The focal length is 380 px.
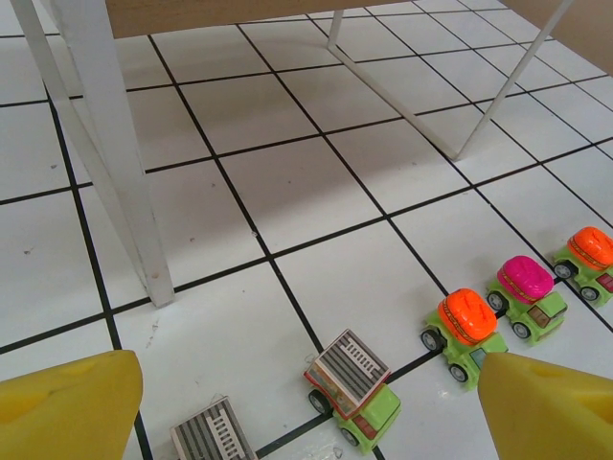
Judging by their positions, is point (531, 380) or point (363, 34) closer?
point (531, 380)

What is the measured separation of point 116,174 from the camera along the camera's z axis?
0.446 ft

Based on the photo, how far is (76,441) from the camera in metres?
0.069

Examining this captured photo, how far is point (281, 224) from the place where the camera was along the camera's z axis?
0.269 metres

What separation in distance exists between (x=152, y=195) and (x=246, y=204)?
0.214 feet

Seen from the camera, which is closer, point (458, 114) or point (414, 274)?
point (414, 274)

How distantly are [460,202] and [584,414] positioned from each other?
0.900 feet

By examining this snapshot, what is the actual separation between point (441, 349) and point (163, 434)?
0.530 ft

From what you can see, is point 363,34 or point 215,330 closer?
point 215,330

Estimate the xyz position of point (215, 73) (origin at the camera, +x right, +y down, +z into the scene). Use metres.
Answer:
(-0.087, -0.153, 0.364)

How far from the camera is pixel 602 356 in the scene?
252 mm

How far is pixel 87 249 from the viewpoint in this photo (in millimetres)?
230

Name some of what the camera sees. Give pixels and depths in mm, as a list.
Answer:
- vehicles (466, 329): 207 mm

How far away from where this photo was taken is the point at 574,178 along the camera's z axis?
14.60 inches

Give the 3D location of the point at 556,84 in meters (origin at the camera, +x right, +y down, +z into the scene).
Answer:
(0.332, -0.194, 0.493)

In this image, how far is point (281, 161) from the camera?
308 mm

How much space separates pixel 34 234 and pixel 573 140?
509mm

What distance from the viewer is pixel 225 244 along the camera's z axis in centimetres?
25.0
